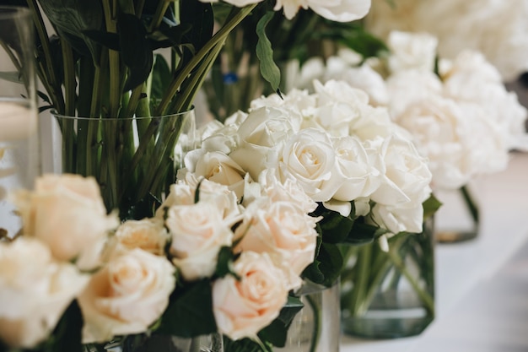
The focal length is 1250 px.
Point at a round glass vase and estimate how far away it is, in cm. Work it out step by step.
Position in the image: (124, 156)
Edge pixels: (51, 148), (180, 161)
Span in pixels = √((180 - 51)² + (161 - 148)²) = 130 px
True span ≈ 11.2 cm
Distance from the camera = focal length · true span / span in pixels = 1250 · 11.2 / 130 = 107.7 cm
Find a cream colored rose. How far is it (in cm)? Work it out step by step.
Position in the image: (67, 218)
Edge pixels: (35, 181), (100, 252)
Span in pixels = √((100 - 35)² + (252 - 181)²) = 96 px
True span ≈ 6.5 cm
Distance from the camera = focal length · true span / span in pixels = 1250 · 6.5 / 96 = 84.6 cm
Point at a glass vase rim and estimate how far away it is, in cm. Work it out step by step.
Position in the image: (119, 118)
Edge pixels: (51, 115), (193, 111)
Span in pixels = √((193 - 51)² + (115 - 111)²) = 142 px
True span ≈ 12.4 cm
Distance from the camera = focal length · true span / span in pixels = 1250 · 12.4 / 142 = 109.2 cm
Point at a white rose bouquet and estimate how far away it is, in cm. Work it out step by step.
Position in the image: (320, 171)
Edge pixels: (188, 154), (433, 199)
Span in pixels = √((433 - 188)² + (199 - 154)²) = 249 px
True span ≈ 21.9 cm
Distance from the camera = focal length · true span / span in pixels = 1250 · 21.9 / 249 = 109.9 cm
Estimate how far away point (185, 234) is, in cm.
90.6
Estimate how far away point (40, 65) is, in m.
1.09
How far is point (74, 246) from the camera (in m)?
0.84
